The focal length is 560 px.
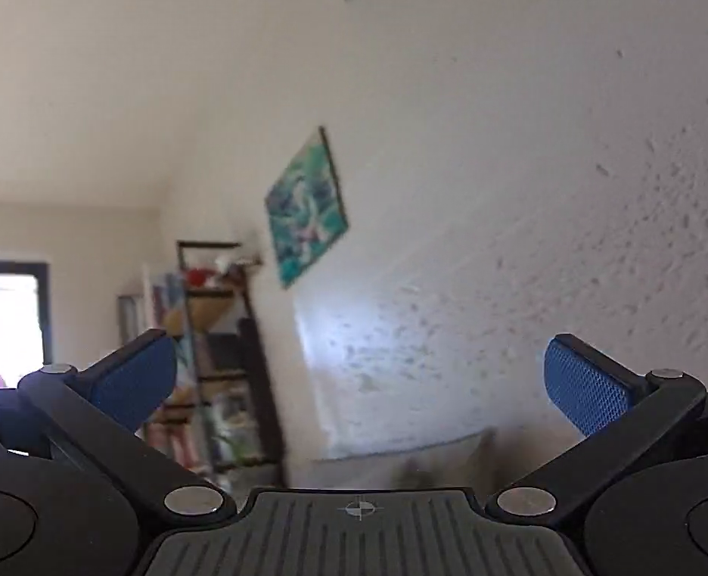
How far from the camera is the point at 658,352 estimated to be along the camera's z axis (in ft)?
2.92

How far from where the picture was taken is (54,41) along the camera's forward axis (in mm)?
2075

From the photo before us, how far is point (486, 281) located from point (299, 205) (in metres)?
0.96

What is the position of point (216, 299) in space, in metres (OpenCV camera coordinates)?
(-0.599, 0.057, 2.433)

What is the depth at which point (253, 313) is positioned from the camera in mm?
2420

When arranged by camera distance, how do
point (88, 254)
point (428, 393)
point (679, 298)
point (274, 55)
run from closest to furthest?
1. point (679, 298)
2. point (428, 393)
3. point (274, 55)
4. point (88, 254)

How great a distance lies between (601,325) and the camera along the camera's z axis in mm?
995

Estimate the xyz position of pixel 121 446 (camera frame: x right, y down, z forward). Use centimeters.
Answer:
(-3.2, 2.2, 7.1)

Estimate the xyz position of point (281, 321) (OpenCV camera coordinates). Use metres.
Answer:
(-0.283, 0.132, 2.195)

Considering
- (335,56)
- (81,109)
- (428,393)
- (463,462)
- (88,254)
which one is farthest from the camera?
(88,254)

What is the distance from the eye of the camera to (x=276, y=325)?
2.23 meters

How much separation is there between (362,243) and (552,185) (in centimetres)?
71.5

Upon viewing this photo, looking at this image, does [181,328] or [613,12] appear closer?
[613,12]

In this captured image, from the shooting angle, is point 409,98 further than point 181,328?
No

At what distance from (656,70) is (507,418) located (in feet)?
2.58

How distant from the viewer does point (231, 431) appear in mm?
2189

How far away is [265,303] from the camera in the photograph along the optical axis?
7.580ft

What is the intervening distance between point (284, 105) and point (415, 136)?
869mm

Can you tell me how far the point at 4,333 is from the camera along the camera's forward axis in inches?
124.19

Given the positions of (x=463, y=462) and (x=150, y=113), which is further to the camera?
(x=150, y=113)

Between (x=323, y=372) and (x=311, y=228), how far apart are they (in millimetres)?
498

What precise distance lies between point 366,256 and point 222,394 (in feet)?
3.36

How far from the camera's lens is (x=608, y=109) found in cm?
95.4
